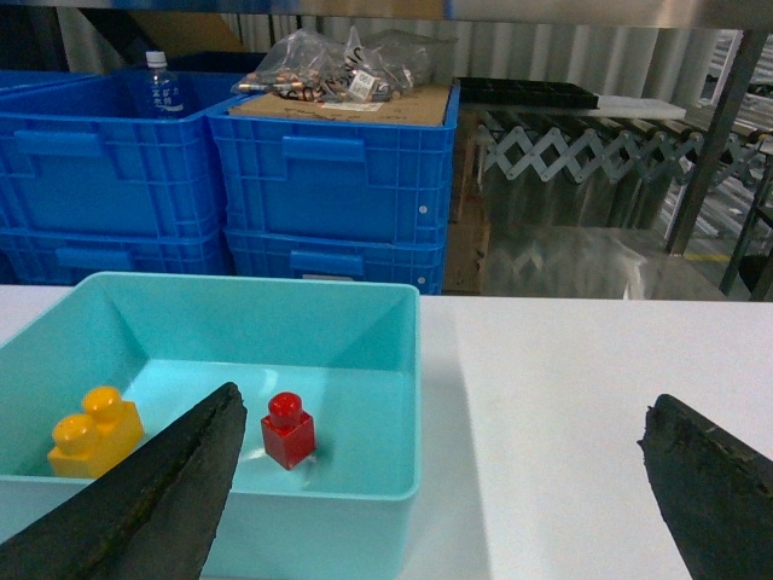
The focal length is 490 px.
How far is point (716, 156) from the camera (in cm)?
124.9
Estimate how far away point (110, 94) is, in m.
0.902
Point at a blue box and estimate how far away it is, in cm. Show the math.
Position in the image: (355, 181)
Endpoints: (226, 181), (450, 165)
Size in the image = √((450 - 226)² + (181 - 165)²) = 225 px
Actual size ≈ 30.1 cm
Depth = focal length · actual size / size in the image = 490 · 30.1 / 225 = 65.6 cm
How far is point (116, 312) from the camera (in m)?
0.479
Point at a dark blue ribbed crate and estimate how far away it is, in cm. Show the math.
Position in the image: (261, 254)
Endpoints: (233, 255), (444, 269)
Size in the image = √((444 - 233)² + (269 - 255)²) = 211 px
Actual size ≈ 30.9 cm
Depth = focal length · actual size / size in the image = 490 · 30.9 / 211 = 71.8 cm
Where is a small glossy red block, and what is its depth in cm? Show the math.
Position in the image: (288, 425)
Endpoints: (264, 434), (313, 427)
Size in the image = √((313 - 264)² + (434 - 427)²) = 49 px
Actual size ≈ 3.8 cm
Depth = focal length · actual size / size in the image = 490 · 3.8 / 49 = 38.0 cm
